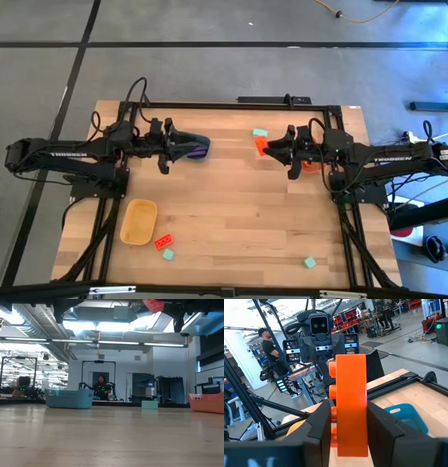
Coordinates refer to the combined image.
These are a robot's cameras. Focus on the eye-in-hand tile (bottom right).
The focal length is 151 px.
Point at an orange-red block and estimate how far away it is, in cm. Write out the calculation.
Pixel: (349, 401)
Endpoints: (347, 354), (349, 456)
Size in pixels = √((349 - 347)² + (456 - 354)²) = 102 px
True size ≈ 6.6 cm
Depth = focal length · true size / size in pixels = 151 · 6.6 / 102 = 9.8 cm
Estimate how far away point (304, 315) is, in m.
0.402
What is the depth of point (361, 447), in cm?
9.6
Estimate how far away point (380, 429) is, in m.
0.074
